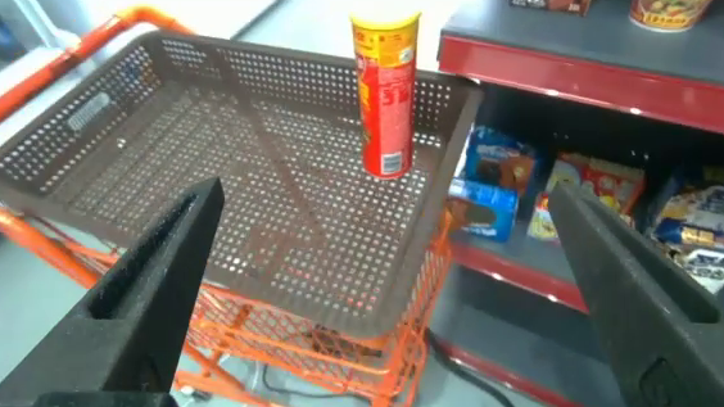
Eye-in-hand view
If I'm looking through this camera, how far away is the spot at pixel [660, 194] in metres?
Around 0.740 meters.

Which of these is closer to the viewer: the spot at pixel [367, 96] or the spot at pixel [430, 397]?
That's the spot at pixel [367, 96].

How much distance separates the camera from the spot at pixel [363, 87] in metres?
The depth is 0.432 meters.

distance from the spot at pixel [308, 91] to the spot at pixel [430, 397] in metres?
I'd say 0.860 meters.

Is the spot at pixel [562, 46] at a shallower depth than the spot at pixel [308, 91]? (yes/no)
Yes.

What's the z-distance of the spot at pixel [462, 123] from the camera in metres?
Somewhere near 0.478 meters.

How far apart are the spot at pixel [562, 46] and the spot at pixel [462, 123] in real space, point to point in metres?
0.133 meters or so.

